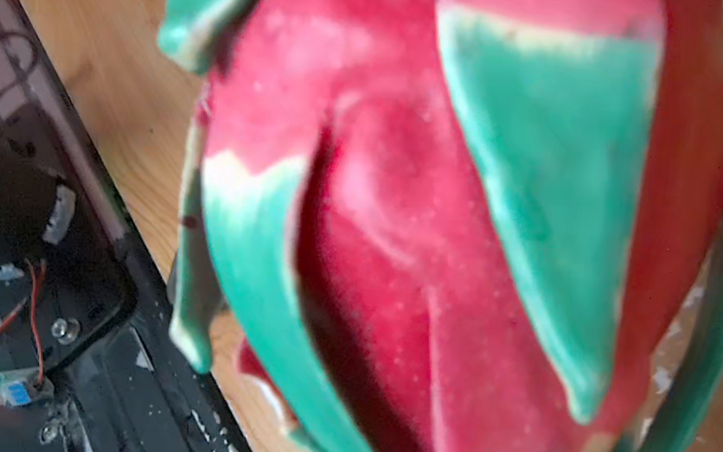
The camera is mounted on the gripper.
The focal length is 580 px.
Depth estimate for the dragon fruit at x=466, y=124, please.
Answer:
It's roughly 0.064 m from the lens.
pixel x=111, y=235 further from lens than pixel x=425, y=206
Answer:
yes
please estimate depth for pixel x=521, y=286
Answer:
Its depth is about 0.062 m.
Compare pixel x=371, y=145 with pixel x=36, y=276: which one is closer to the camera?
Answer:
Pixel x=371, y=145, by the look of it.
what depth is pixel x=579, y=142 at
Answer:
Estimated at 0.061 m.
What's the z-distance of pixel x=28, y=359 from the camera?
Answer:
Somewhere near 0.357 m.
